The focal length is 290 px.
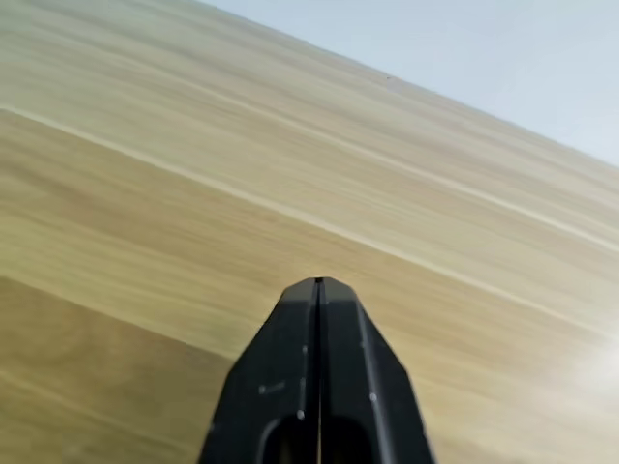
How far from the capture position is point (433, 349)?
12.0cm

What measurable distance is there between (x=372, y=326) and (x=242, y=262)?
2.79 inches

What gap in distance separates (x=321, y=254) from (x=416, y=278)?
0.161ft

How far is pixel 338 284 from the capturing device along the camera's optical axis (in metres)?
0.090

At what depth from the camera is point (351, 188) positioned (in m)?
0.189

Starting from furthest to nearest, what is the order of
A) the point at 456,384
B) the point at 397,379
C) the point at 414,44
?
the point at 414,44
the point at 456,384
the point at 397,379

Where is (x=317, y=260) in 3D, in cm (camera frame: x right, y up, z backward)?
(0.2, -0.4, -13.8)

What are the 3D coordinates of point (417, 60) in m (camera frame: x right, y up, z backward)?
(0.150, 0.280, -0.427)

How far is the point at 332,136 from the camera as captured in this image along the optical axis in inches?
9.14

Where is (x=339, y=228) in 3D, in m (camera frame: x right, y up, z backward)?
(0.014, 0.013, -0.158)

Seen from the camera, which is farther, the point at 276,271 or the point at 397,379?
the point at 276,271

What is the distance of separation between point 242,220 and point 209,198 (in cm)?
2.2

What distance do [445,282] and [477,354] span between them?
38mm

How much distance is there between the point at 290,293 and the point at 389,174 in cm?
15.8

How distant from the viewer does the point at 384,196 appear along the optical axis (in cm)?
19.1

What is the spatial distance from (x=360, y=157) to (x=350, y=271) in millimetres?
118

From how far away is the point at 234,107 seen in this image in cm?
22.1

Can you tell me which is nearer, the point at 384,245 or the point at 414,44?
the point at 384,245

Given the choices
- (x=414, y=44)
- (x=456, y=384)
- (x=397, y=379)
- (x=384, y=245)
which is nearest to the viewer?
(x=397, y=379)

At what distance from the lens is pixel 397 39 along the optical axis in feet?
1.369

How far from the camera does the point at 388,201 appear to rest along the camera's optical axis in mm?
189

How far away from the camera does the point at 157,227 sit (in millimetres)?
128

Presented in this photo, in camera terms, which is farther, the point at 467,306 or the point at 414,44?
the point at 414,44
